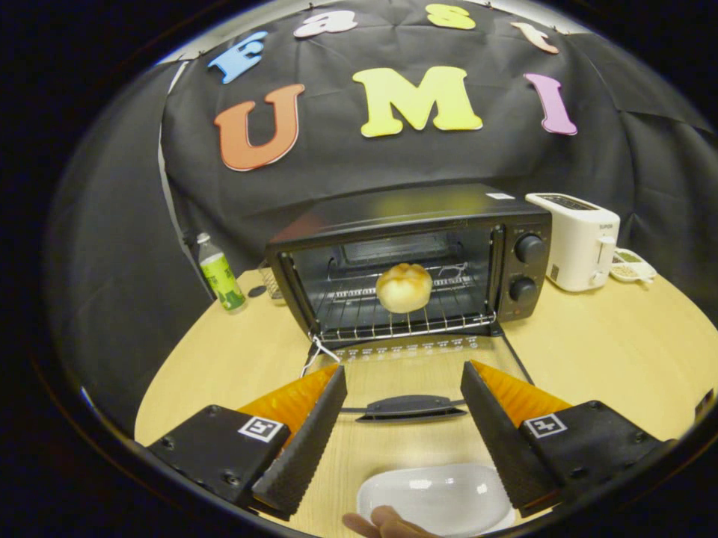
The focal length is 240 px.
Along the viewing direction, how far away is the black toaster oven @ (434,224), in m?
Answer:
roughly 0.232 meters
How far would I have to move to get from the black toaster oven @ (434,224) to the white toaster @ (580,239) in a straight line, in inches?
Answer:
roughly 10.4 inches
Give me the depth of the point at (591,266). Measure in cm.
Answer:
roughly 26.9 centimeters
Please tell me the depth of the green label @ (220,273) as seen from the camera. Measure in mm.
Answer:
roughly 455 millimeters
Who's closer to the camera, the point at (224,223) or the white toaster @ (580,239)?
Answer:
the white toaster @ (580,239)
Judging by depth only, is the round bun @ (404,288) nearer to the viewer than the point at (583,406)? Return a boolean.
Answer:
false
